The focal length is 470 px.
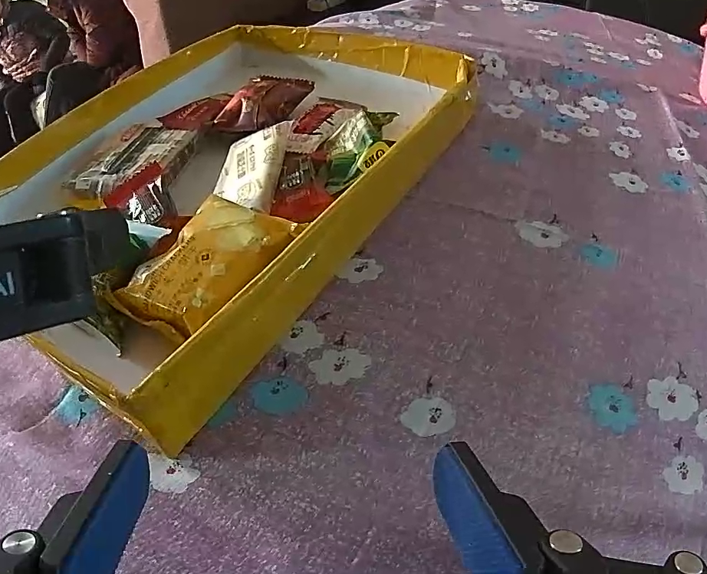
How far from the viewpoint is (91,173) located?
249 millimetres

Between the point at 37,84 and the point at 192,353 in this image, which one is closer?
the point at 192,353

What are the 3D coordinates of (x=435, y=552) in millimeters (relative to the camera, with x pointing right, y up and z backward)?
(27, -79, -125)

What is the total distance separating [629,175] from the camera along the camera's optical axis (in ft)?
0.878

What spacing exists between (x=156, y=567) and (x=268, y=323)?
95 millimetres

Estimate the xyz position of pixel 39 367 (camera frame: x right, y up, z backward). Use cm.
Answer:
(-14.2, -3.5, -17.8)

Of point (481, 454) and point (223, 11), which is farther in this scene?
point (223, 11)

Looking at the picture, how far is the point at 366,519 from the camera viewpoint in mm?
134

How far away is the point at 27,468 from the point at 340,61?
35.7cm

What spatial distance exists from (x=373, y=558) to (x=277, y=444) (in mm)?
52

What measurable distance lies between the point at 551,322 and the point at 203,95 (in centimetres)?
31.6

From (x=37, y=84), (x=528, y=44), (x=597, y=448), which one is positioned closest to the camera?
(x=597, y=448)

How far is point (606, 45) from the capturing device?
480 millimetres

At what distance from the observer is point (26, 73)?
1748 millimetres

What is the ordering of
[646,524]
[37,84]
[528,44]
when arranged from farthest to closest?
[37,84], [528,44], [646,524]

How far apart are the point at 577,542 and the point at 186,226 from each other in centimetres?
18.1

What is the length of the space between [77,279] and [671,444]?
196 mm

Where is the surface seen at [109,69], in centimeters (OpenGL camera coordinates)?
(-88.4, 84.7, -147.1)

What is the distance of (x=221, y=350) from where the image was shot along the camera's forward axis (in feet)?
0.495

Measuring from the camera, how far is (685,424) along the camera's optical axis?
149 millimetres

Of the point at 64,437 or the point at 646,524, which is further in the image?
the point at 64,437

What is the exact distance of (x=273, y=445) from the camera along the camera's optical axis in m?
0.154

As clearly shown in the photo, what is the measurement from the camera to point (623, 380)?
16.6cm
